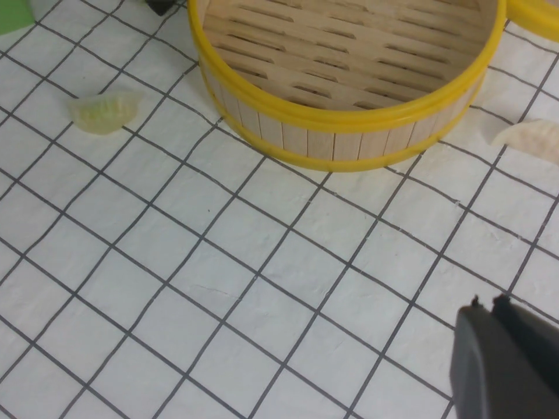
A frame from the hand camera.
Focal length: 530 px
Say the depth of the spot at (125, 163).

15.8 in

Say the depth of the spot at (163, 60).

17.3 in

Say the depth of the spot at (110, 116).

15.9 in

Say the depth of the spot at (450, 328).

13.2 in

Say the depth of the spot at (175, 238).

14.7 in

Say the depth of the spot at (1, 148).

16.3 in

